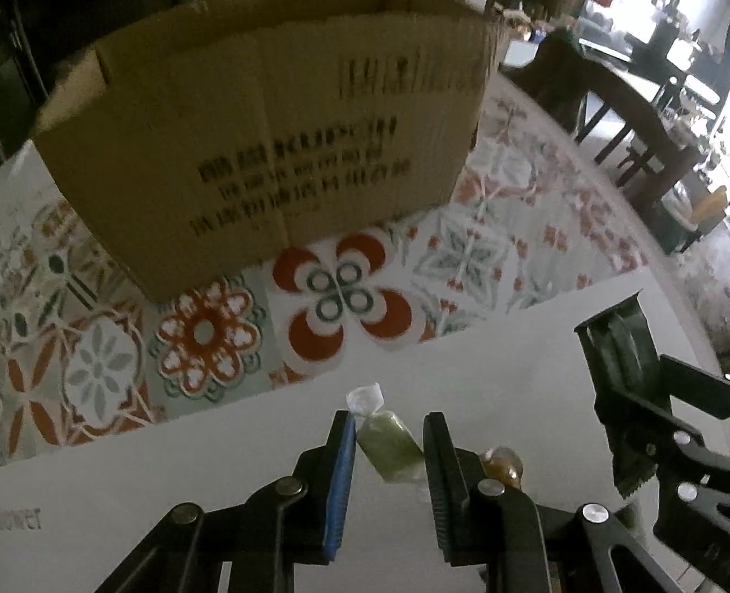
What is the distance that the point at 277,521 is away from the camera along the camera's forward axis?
5.8 cm

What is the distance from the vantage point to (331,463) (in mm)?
80

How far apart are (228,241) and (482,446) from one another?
18.7 centimetres

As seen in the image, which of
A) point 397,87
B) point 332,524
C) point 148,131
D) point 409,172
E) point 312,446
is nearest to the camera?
point 332,524

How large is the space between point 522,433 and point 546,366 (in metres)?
0.05

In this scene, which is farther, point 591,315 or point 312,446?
point 591,315

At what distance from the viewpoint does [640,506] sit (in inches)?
5.80

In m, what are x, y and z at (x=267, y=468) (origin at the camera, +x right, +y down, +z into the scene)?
(-0.054, 0.090, 0.164)

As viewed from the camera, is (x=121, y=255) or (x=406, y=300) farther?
(x=406, y=300)

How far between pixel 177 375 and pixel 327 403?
9.5 centimetres

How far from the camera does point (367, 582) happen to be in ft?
0.44

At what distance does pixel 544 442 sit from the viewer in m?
0.17

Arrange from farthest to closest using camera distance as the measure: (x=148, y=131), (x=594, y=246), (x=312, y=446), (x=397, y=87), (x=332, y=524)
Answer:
(x=594, y=246)
(x=312, y=446)
(x=397, y=87)
(x=148, y=131)
(x=332, y=524)

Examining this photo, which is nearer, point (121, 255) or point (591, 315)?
point (121, 255)

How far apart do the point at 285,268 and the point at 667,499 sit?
0.756 feet

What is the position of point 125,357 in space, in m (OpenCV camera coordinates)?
(-0.161, 0.035, 0.190)

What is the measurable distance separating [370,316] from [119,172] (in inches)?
6.32

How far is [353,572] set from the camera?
0.451 feet

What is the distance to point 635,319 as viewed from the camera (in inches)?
5.04

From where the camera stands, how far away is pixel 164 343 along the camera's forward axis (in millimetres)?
196

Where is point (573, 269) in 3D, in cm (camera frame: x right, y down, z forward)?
(16.2, -2.5, 23.8)

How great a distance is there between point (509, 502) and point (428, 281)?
0.17 meters

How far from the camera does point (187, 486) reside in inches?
6.10
